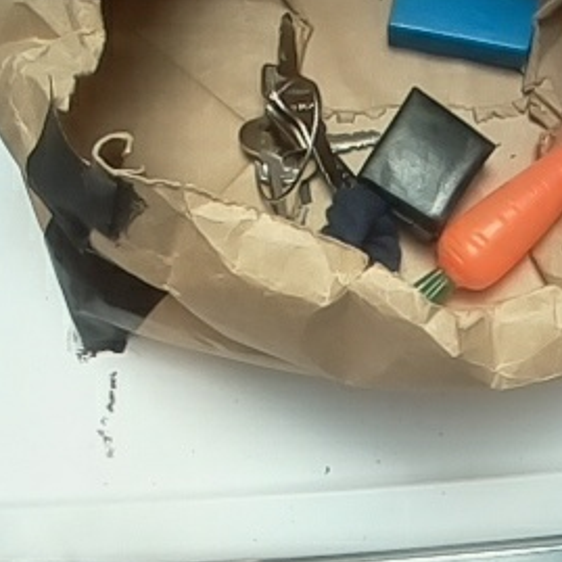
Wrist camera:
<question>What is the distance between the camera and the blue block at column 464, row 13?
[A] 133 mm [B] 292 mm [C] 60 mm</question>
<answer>B</answer>
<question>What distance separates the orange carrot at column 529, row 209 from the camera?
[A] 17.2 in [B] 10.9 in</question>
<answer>B</answer>
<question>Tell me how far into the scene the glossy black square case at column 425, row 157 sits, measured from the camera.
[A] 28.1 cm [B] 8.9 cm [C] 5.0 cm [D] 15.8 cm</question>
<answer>A</answer>
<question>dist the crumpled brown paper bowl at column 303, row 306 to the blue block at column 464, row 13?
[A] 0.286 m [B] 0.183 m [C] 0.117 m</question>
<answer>B</answer>
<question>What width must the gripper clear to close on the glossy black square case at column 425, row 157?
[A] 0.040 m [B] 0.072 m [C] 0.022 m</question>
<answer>A</answer>
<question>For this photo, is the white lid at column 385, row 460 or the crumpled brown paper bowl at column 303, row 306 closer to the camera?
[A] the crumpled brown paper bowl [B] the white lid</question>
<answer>A</answer>
